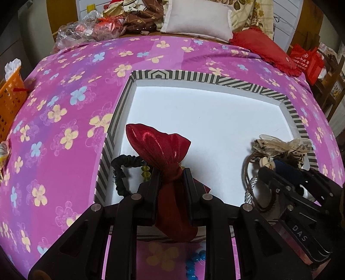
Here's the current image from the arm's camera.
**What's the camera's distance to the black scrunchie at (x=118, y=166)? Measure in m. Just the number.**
0.127

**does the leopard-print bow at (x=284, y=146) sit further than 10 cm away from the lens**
yep

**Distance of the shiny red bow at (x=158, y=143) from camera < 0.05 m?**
nope

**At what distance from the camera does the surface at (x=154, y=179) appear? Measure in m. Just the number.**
0.100

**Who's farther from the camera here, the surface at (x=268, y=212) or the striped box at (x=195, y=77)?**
striped box at (x=195, y=77)

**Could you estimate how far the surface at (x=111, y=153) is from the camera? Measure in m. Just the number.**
0.136

